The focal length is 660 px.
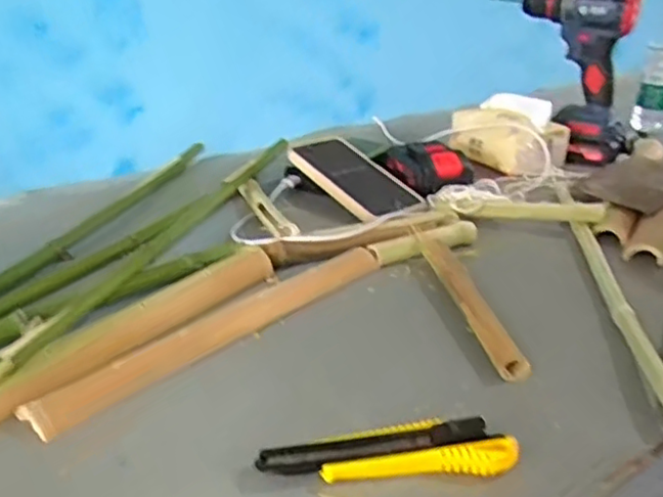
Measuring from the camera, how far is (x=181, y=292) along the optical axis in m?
0.544

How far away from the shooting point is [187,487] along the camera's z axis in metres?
0.375

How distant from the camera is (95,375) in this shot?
1.453ft

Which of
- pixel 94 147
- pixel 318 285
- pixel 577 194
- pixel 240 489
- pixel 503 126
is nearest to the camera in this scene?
pixel 240 489

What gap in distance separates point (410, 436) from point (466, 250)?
28.8 centimetres

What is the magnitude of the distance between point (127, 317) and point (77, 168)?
85.8 cm

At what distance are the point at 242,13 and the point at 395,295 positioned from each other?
971 mm

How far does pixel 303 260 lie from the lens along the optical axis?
0.611m

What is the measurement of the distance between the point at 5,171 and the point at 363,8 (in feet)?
2.830

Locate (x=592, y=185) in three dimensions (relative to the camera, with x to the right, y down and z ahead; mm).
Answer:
(293, -71, 742)

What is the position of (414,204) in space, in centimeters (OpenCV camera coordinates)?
(9.2, -4.9, 73.0)

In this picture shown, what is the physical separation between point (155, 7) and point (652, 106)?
2.953ft

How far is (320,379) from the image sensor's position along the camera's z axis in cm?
46.7

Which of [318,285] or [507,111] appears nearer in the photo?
[318,285]

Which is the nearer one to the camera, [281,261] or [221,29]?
[281,261]

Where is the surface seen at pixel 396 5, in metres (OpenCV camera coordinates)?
(0.160, -0.600, 1.633)

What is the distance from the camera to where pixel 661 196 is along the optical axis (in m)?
0.737

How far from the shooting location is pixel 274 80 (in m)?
1.457

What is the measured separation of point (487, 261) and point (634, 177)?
0.261 m

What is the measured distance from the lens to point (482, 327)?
49.1 cm

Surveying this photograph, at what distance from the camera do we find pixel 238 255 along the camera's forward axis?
23.08 inches

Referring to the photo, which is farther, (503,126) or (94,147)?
(94,147)

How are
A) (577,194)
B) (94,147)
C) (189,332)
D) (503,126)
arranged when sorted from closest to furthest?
(189,332) → (577,194) → (503,126) → (94,147)
